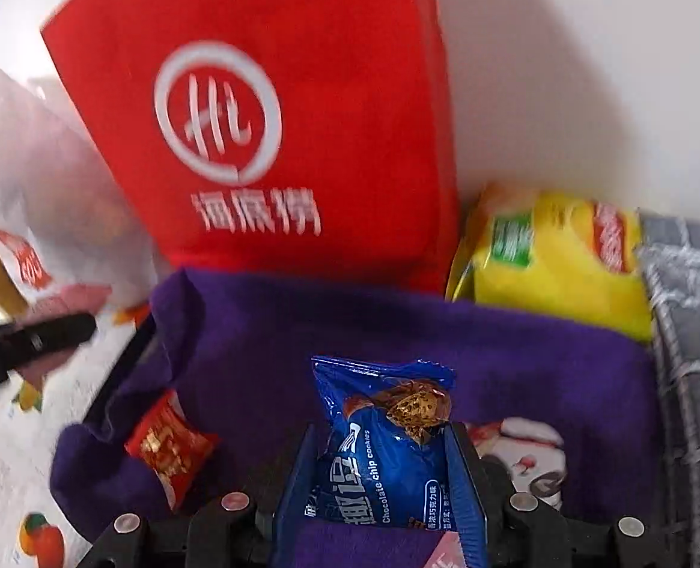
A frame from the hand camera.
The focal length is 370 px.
In this image, the depth of pixel (x=411, y=562) is roughly 14 cm.
In this image, the depth of the white-and-red packet at (x=523, y=451) is roughly 12 cm.
Of the blue chocolate chip cookie packet at (x=384, y=445) and the yellow chip bag at (x=553, y=253), the one farther from the camera is the yellow chip bag.
Straight-line distance, the white-and-red packet at (x=523, y=451) to pixel (x=427, y=403): 5 cm.
The small red candy packet at (x=168, y=451) and the yellow chip bag at (x=553, y=253) sit about 26 cm from each other.
Along the optical axis, pixel (x=83, y=212) is offset behind the purple fabric bin at (x=553, y=361) by 7 cm.
